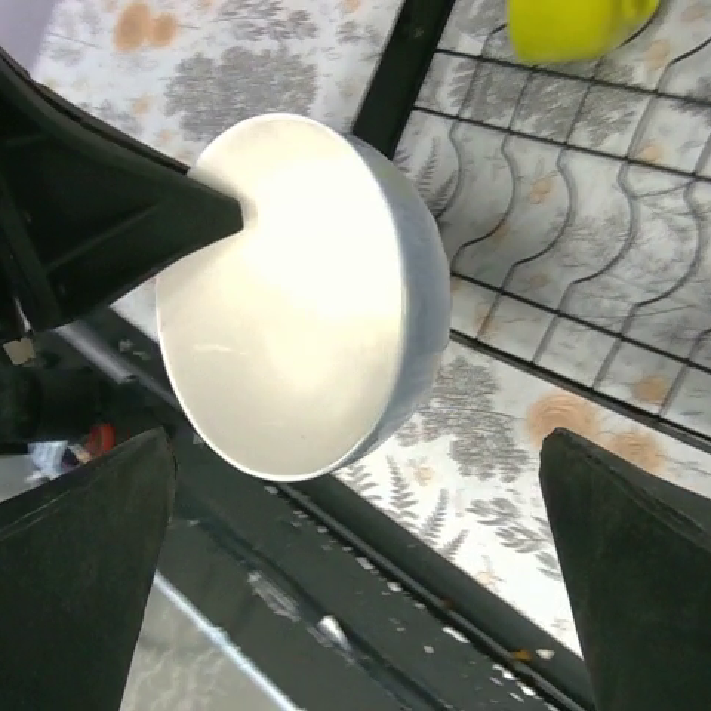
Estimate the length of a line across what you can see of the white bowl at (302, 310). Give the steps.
Actual span ~ 11.5 cm
Edge pixels: (252, 475), (354, 139)
Span in the image = sqrt((354 - 252)**2 + (475 - 139)**2) = 351 px
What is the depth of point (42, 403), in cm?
49.3
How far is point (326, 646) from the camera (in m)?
0.439
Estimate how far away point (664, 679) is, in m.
0.089
